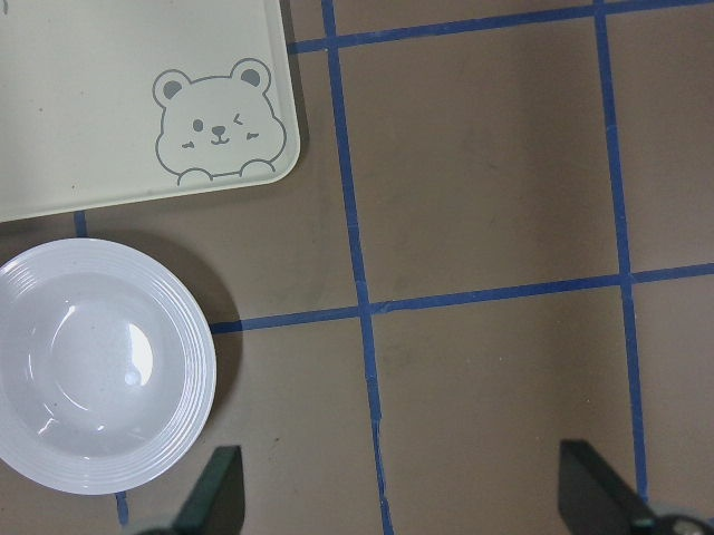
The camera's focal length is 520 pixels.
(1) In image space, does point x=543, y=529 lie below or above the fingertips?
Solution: below
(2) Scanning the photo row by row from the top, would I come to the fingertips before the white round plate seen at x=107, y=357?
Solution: no
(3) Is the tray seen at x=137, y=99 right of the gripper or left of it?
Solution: left
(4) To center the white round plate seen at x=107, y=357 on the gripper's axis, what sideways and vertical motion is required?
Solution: 24.2 cm to the left / 5.8 cm down
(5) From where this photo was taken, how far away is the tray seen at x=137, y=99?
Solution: roughly 45.8 cm
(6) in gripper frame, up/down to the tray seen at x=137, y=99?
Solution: 17.2 cm up
